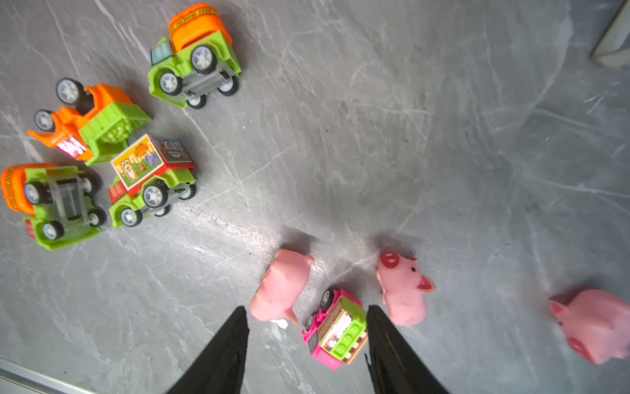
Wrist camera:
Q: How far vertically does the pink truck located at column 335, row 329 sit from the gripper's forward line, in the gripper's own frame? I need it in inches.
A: 1.8 down
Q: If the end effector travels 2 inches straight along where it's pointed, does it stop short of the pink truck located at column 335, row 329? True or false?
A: false
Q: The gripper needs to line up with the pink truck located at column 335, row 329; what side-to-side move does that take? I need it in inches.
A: 0.7 to the right
